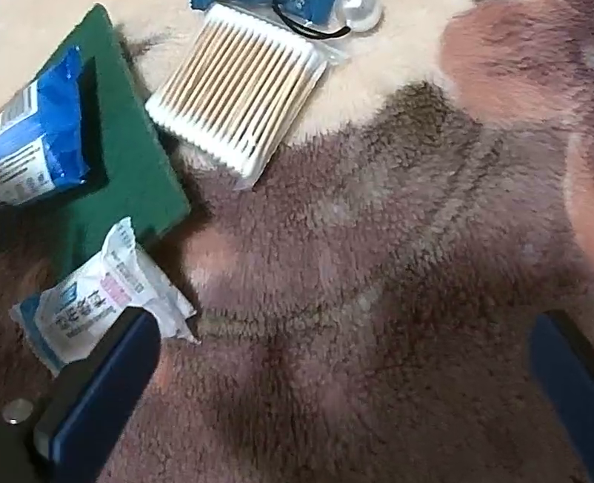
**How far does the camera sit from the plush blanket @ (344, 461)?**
16.8 cm

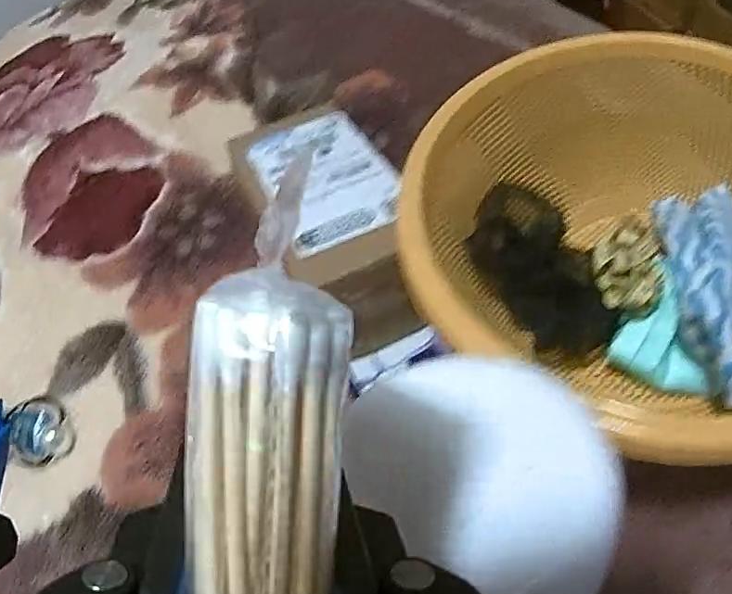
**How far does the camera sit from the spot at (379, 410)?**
17.6 cm

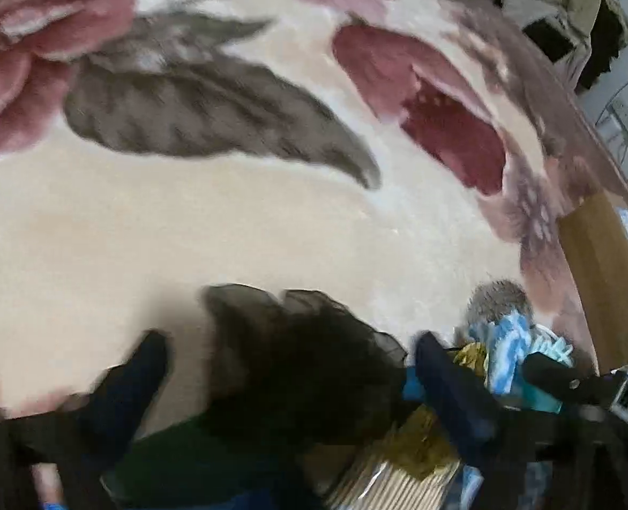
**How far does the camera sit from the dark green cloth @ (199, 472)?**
11.2 cm

